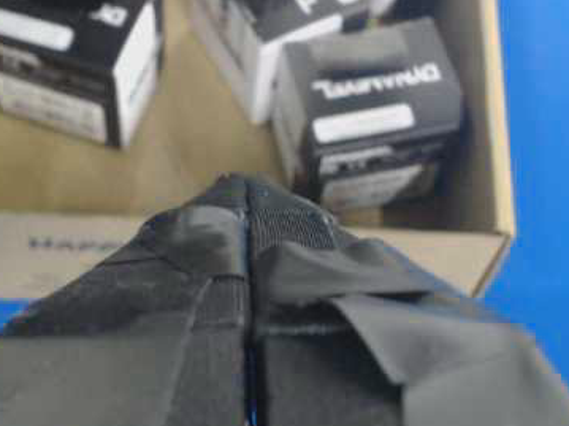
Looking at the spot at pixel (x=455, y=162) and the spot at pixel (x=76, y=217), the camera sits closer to the spot at pixel (x=76, y=217).
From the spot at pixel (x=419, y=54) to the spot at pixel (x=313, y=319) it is 29.2 centimeters.
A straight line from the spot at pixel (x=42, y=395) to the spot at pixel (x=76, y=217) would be 24.6 centimeters long.
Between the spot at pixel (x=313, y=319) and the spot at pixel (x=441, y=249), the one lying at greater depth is the spot at pixel (x=441, y=249).
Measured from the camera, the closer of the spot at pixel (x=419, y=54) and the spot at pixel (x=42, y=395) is the spot at pixel (x=42, y=395).
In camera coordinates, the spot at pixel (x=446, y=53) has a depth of 36.0 centimeters.
